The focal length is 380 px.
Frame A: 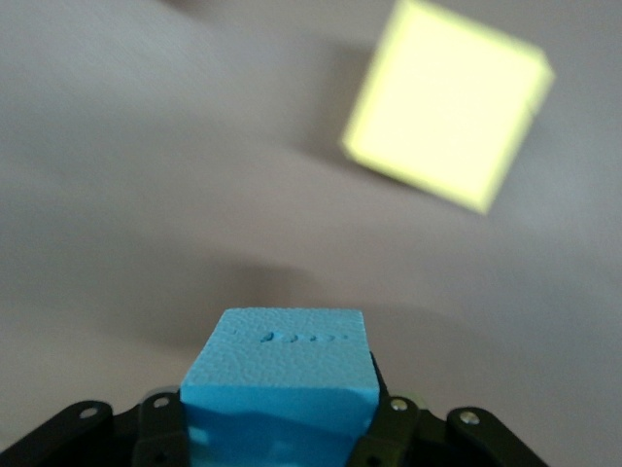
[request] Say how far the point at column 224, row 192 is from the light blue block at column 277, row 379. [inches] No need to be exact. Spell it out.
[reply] five inches
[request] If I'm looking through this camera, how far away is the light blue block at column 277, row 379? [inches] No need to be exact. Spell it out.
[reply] four inches
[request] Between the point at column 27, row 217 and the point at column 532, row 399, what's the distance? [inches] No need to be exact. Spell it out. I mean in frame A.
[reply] thirteen inches
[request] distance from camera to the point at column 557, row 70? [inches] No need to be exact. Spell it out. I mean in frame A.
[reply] eight inches
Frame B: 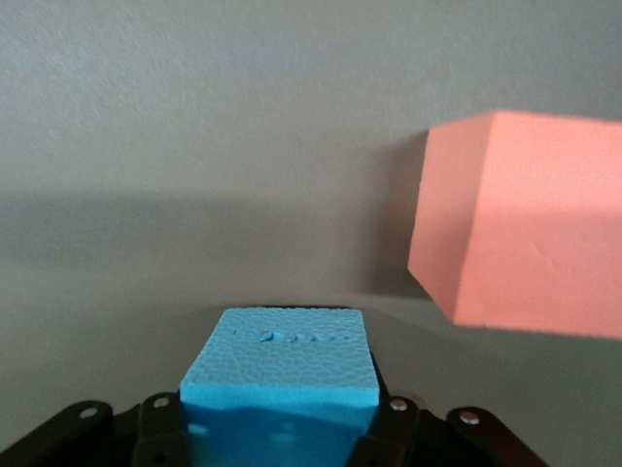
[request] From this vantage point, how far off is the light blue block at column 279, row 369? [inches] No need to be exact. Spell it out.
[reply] five inches
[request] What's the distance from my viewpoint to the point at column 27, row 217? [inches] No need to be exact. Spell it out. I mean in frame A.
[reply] nine inches
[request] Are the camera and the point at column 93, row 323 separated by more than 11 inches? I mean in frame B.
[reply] no
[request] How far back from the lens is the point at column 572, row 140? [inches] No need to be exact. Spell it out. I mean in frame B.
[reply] four inches
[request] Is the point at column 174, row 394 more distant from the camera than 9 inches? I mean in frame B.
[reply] no
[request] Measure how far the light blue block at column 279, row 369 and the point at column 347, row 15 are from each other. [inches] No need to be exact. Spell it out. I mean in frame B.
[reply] five inches
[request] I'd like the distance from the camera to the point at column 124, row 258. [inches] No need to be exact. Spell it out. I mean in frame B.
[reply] seven inches
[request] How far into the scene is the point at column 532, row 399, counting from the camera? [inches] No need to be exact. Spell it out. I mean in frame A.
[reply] ten inches
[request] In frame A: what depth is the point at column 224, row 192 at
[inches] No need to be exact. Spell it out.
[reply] nine inches
